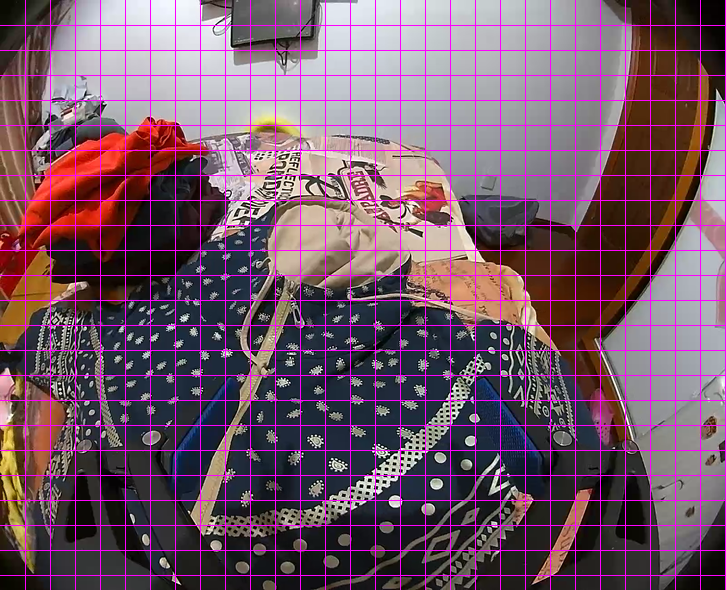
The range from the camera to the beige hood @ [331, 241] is 31.1 cm.
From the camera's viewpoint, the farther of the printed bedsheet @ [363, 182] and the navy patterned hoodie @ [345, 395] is the printed bedsheet.
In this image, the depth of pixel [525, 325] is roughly 30.3 cm.
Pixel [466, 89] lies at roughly 104.5 cm from the camera.
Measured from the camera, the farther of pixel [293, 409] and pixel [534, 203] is pixel [534, 203].
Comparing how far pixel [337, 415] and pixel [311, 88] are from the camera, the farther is pixel [311, 88].
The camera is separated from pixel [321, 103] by 112.4 cm.
